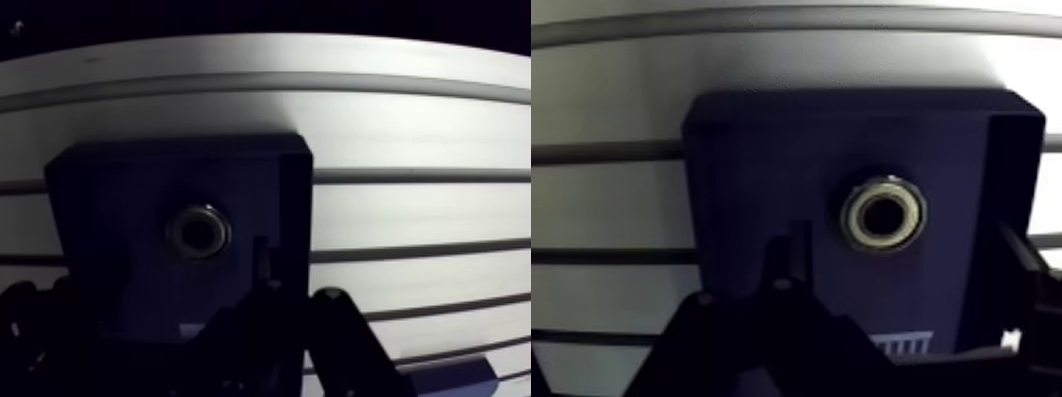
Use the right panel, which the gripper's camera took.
The bearing located at [883, 215] appears at a camera distance of 20.9 centimetres.
The straight-line distance between the bearing located at [883, 215] and the spot at pixel [663, 6] is 11.6 centimetres.
Going straight from the spot at pixel [629, 53] to the spot at pixel [903, 339] covers 17.5 centimetres.
